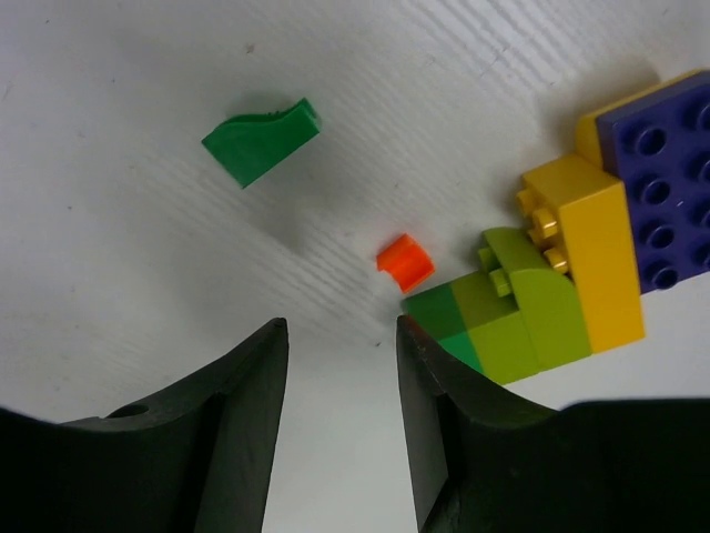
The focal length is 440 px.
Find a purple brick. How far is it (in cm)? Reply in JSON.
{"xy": [655, 139], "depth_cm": 11.9}
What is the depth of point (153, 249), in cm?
16.7
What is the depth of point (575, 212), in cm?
12.8
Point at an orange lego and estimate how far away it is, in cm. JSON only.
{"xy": [405, 260], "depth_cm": 16.6}
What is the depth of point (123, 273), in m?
0.172
